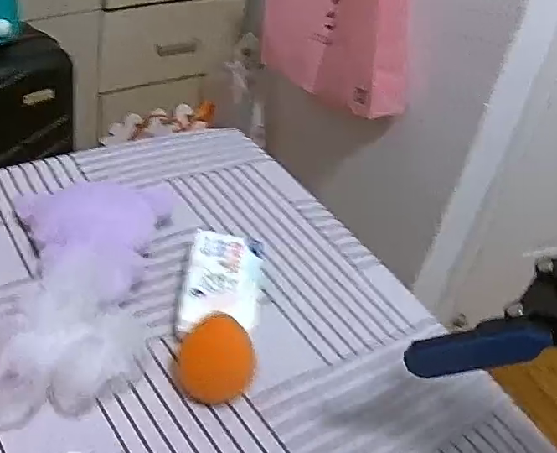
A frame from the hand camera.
The distance between the lens and the spot at (205, 365) is 30 cm.
The distance between the lens and the spot at (342, 137) is 120 cm.
The distance between the lens and the spot at (379, 73) is 98 cm.
The distance between the lens and the spot at (275, 167) is 51 cm.
The distance between the lens and the spot at (110, 330) is 29 cm.
The distance between the lens and the spot at (175, 108) is 139 cm.
The vector from the spot at (175, 108) to the spot at (275, 167) has a length of 93 cm.
The spot at (227, 276) is at a depth of 36 cm.
